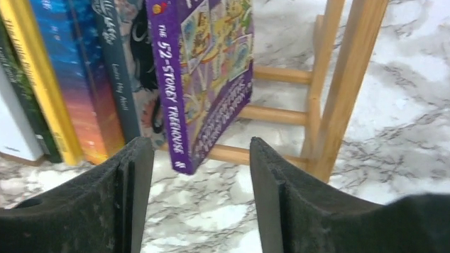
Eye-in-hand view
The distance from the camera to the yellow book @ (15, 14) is 187 mm.
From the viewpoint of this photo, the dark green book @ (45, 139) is 251 mm away.
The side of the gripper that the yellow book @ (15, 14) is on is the left.
